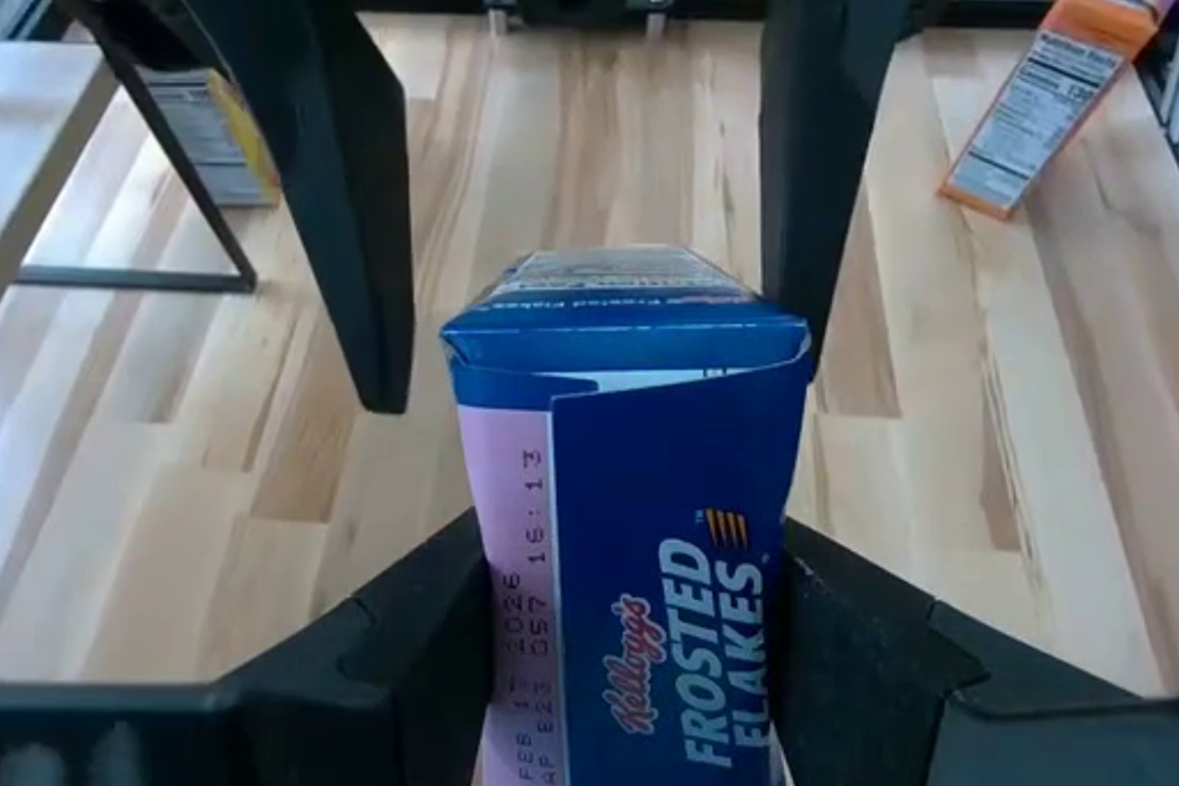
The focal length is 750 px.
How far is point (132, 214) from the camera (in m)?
0.437
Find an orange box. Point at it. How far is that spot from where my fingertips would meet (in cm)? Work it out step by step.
Where the fingertips would meet: at (630, 540), depth ≈ 11.0 cm
Orange box: at (1099, 24), depth ≈ 32.2 cm
Forward = object depth - fingertip depth = 32.2 - 11.0 = 21.2 cm
Right of the fingertips ≈ 22.6 cm
Down from the fingertips ≈ -18.8 cm
Straight-line distance = √(forward² + right² + down²) = √(21.2² + 22.6² + (-18.8)²) = 36.2 cm
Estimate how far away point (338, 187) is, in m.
0.106
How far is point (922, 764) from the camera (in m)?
0.060
